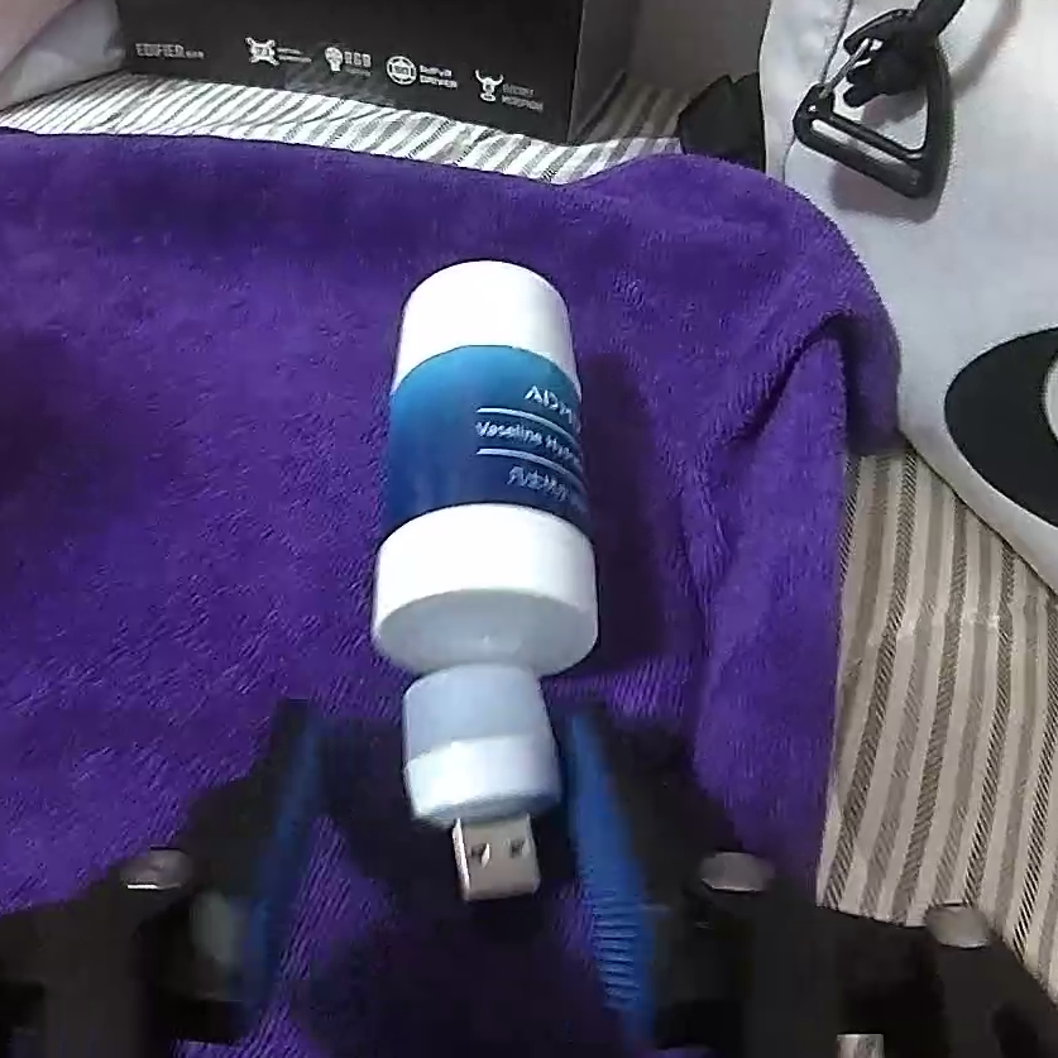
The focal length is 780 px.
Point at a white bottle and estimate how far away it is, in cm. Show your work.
Location: (483, 563)
Edge pixels: (376, 579), (594, 579)
Span in pixels = 594 − 376 = 218 px
Real span ≈ 3.3 cm
Distance = focal length × real span / span in pixels = 780 × 3.3 / 218 = 11.8 cm
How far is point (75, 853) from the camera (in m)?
0.117
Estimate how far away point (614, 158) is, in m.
0.249
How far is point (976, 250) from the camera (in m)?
0.122
